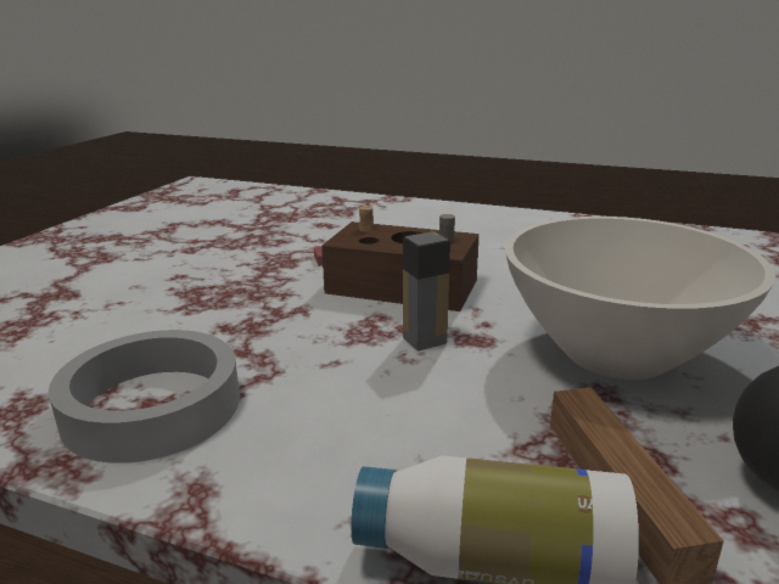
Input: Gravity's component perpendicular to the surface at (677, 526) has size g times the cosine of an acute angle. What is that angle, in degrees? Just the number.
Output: 0
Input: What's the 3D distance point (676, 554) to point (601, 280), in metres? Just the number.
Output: 0.235
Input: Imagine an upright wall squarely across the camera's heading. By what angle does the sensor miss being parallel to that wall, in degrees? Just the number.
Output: 24
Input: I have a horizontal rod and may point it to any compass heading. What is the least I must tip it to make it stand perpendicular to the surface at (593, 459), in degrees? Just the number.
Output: 0
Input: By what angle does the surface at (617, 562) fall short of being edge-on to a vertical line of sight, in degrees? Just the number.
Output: 19
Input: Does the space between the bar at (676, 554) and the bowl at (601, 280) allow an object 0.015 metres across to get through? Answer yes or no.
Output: yes
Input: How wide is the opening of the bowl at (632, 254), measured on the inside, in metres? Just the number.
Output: 0.140
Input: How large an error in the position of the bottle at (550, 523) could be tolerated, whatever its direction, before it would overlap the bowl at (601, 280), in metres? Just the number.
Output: 0.095
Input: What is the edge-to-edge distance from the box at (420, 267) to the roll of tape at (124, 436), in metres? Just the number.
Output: 0.114
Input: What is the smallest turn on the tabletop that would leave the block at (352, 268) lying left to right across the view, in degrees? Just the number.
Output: 18
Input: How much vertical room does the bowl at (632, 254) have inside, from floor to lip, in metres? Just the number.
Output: 0.065
